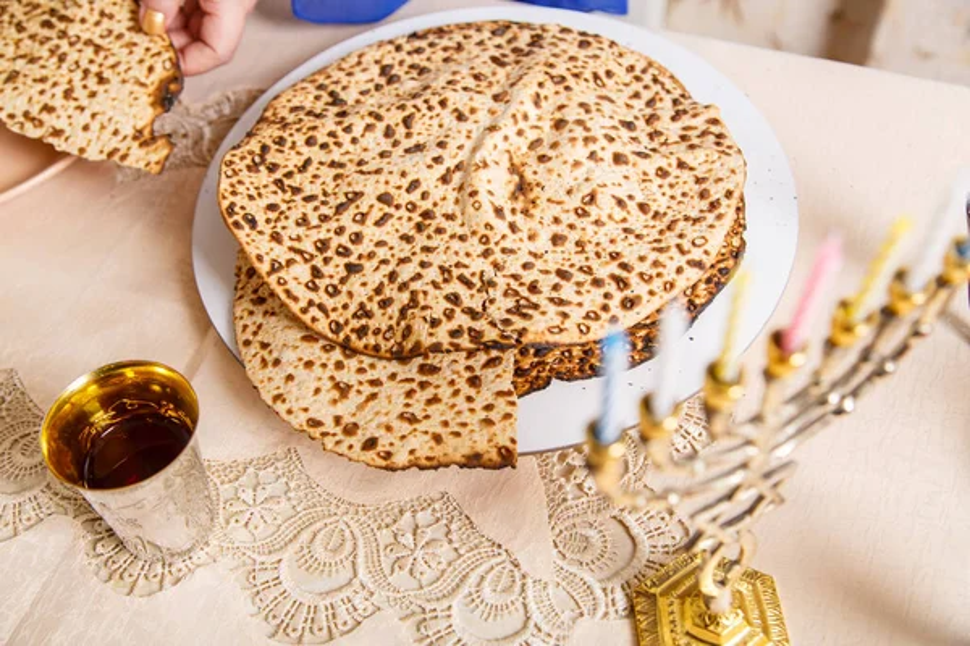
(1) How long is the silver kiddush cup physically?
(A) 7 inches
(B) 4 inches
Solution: B
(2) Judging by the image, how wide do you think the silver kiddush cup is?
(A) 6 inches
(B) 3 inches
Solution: B
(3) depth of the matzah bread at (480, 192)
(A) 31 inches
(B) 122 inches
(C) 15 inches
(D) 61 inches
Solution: A
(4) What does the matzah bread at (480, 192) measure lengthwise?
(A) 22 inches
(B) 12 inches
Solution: B
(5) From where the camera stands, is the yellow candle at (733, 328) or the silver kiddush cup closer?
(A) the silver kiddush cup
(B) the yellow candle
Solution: B
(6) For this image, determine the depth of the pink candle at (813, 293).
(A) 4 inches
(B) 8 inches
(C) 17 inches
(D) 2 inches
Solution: C
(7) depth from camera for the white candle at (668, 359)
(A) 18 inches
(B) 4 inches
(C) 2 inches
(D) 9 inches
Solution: A
